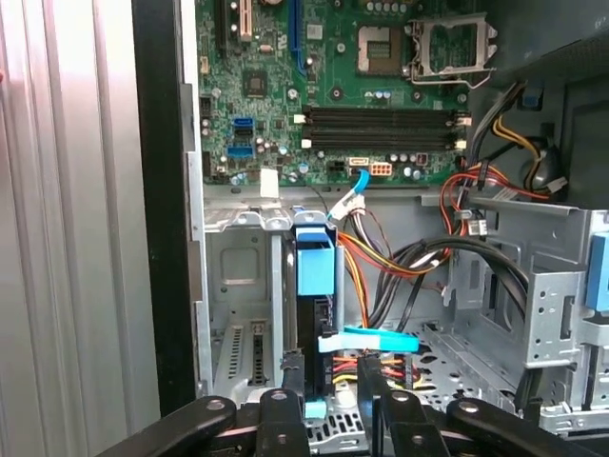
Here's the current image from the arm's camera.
Report the depth value at the point at (218,13). Answer in metres.
0.312
Compute the depth of the disk seen at (314,328) in camera coordinates. Answer in metres.
0.222
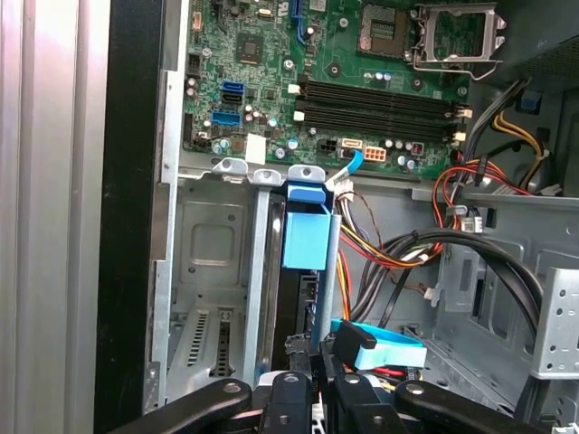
Report the depth value at the point at (558,391). Answer in metres.
0.214
Compute the depth of the disk seen at (306,238) in camera coordinates. Answer in metres.
0.169
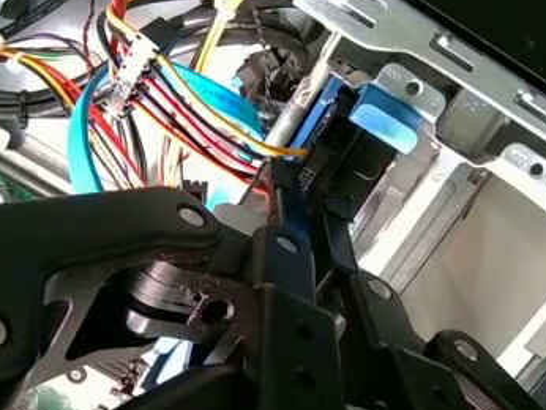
Report the depth value at the bay wall seen at (502,216). Answer in metres.
0.253
Compute the depth of the point at (532,292) in camera coordinates. Answer in metres.
0.181
